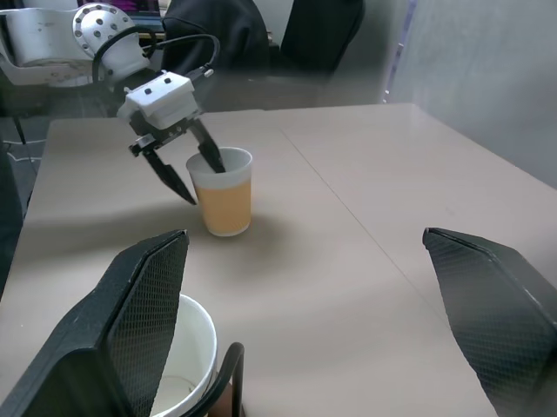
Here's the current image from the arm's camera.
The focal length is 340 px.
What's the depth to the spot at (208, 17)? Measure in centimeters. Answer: 88.1 cm.
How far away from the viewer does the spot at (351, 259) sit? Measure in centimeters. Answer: 39.7 cm.
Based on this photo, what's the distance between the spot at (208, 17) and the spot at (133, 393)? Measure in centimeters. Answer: 98.3 cm.
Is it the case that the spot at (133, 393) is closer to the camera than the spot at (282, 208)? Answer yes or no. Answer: Yes.
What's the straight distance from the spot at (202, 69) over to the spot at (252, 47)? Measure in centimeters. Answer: 75.2 cm.
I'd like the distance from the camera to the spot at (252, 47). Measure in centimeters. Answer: 101.3 cm.
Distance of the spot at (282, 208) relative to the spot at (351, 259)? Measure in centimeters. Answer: 11.7 cm.
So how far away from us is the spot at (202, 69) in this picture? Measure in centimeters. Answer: 34.2 cm.
